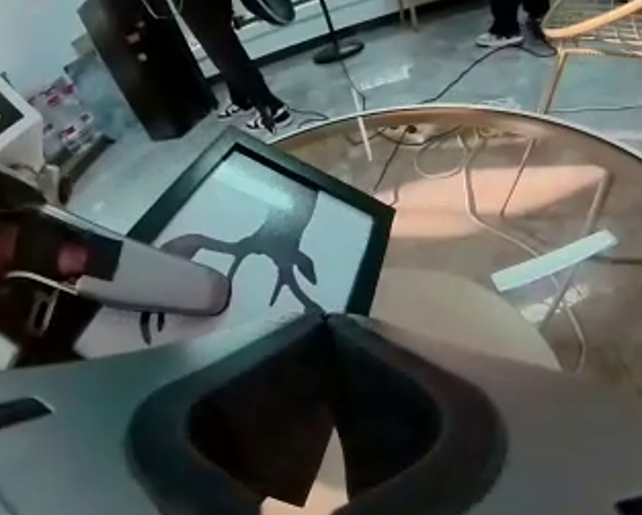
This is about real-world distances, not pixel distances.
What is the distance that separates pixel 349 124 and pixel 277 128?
3.924 ft

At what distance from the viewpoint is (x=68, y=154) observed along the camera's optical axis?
2.258 meters

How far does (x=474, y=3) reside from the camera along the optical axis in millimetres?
1916

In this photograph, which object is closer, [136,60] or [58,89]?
[136,60]

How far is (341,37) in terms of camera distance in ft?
7.445

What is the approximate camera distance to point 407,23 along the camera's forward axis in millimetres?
2031

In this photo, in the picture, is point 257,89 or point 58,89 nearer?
point 257,89

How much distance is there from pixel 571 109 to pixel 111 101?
3095mm

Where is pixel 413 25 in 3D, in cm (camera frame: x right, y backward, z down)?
(75.6, -193.1, -178.4)

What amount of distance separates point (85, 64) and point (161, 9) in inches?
38.18

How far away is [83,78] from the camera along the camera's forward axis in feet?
6.299

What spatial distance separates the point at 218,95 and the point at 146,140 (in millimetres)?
684

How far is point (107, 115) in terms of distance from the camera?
2.208 meters

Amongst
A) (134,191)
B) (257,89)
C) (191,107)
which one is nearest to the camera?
(257,89)

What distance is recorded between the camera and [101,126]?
7.450 feet

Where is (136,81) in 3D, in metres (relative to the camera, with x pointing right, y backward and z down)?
(-1.211, -1.590, -1.056)

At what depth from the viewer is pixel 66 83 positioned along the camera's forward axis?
7.139 ft

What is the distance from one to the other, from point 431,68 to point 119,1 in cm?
191.5

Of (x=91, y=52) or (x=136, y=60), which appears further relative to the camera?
(x=91, y=52)

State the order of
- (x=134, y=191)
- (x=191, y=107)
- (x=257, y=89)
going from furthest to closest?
1. (x=191, y=107)
2. (x=134, y=191)
3. (x=257, y=89)

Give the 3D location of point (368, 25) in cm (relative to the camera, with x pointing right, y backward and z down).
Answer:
(42.8, -218.6, -199.3)

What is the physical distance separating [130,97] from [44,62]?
188.1 cm

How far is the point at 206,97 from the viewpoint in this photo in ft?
6.404
